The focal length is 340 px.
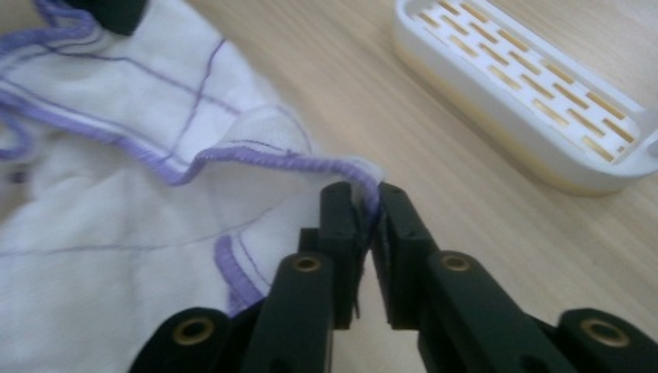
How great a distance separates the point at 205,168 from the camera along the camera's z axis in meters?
0.178

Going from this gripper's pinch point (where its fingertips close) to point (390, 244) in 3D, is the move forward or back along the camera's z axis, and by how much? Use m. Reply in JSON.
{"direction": "back", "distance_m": 0.032}

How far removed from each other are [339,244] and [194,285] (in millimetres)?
107

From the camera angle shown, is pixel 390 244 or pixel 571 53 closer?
pixel 390 244

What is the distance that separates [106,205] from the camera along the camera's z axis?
171 millimetres

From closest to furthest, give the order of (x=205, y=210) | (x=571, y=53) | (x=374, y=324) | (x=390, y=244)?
(x=390, y=244), (x=374, y=324), (x=205, y=210), (x=571, y=53)

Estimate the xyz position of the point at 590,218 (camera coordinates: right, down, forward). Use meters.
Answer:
(0.133, 0.016, 0.170)

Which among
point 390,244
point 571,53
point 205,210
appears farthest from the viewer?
point 571,53

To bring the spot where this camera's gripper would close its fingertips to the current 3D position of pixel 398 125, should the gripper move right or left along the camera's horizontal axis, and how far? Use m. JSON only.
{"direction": "right", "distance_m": 0.032}

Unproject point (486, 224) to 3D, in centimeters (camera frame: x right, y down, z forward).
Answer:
(8.0, 1.9, 17.0)

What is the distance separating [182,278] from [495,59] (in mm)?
210

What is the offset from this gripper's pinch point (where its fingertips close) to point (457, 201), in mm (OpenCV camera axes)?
(58, 1, 63)

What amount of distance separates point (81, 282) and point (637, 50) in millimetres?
341

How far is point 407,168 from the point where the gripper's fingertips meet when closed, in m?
0.081

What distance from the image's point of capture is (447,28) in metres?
0.211

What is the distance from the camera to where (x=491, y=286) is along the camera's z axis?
2.45 inches

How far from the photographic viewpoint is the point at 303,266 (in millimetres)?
71

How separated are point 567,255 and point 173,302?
0.186 metres

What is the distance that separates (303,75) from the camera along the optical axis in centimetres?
21.3

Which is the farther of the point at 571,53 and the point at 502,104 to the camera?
the point at 571,53

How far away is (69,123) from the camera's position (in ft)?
0.599

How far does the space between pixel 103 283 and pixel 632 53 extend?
328 mm

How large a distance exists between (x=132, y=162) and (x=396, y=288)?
0.168 meters

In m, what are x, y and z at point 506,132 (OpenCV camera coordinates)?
(0.095, -0.028, 0.179)

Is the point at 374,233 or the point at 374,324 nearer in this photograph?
the point at 374,233

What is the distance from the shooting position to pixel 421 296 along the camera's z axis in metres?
0.075

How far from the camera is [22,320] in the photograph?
0.134 m
